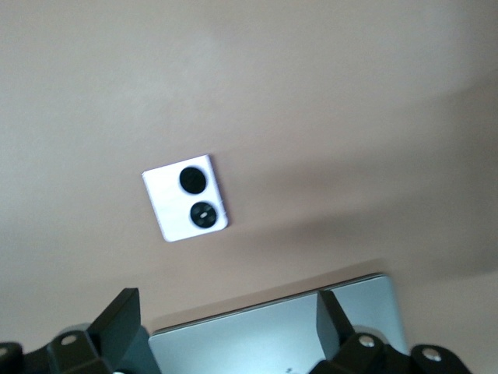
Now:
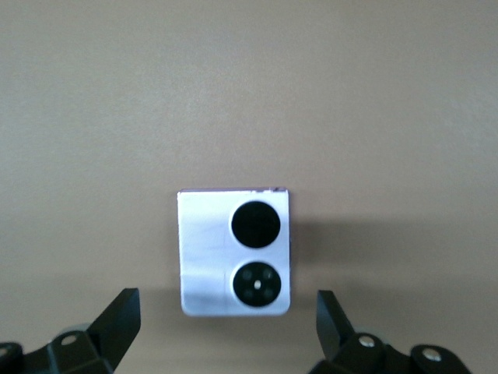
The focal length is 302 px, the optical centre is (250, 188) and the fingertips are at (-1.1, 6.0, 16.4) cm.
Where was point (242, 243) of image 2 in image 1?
[188, 193]
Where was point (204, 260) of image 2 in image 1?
[169, 208]
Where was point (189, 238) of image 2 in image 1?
[157, 198]
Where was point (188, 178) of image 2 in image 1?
[148, 162]
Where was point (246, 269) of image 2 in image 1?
[195, 208]
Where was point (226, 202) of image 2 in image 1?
[172, 171]
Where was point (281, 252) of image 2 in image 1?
[212, 193]
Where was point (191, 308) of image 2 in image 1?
[171, 238]
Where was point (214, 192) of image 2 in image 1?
[163, 168]
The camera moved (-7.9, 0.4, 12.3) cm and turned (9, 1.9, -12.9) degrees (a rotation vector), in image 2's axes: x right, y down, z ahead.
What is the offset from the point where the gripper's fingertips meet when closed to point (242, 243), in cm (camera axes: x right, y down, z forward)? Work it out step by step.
In image 1: (188, 193)
Lens distortion: small
With the camera's turn undone = (188, 193) rotated by (-9, -1.9, 12.9) degrees = (172, 225)
Shift in x = 172 - 242 = -70 px
Pixels from centre = 172 - 250 = -78 px
Depth = (focal length · move right - pixels from centre · move ahead) / shift = (302 · (-7.9) - (-78) · 12.3) / (-70) = (-2385.8 - (-959.4)) / (-70) = -1426.4 / (-70) = 20.4 cm
Right of the camera = (x - centre x) · depth / focal length = (242 - 250) · 20.4 / 302 = -0.5 cm
Down from the camera = (y - centre y) · depth / focal length = (243 - 188) · 20.4 / 302 = 3.7 cm
From the fingertips = (right, down, depth) - fingertips = (-0.5, 3.7, 20.4) - (-1.1, 6.0, 16.4) = (0.6, -2.3, 4.0) cm
Between the fingers? no
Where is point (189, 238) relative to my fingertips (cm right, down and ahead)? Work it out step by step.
In image 1: (157, 198)
Lens distortion: small
With the camera's turn undone = (157, 198) rotated by (-9, -1.9, 12.9) degrees = (139, 223)
Shift in x = 139 - 189 = -50 px
Pixels from centre = 139 - 250 = -111 px
Depth = (focal length · move right - pixels from centre · move ahead) / shift = (302 · (-7.9) - (-111) · 12.3) / (-50) = (-2385.8 - (-1365.3)) / (-50) = -1020.5 / (-50) = 20.4 cm
Right of the camera = (x - centre x) · depth / focal length = (189 - 250) · 20.4 / 302 = -4.1 cm
Down from the camera = (y - centre y) · depth / focal length = (238 - 188) · 20.4 / 302 = 3.4 cm
From the fingertips = (right, down, depth) - fingertips = (-4.1, 3.4, 20.4) - (-1.1, 6.0, 16.4) = (-3.0, -2.6, 4.0) cm
Between the fingers? no
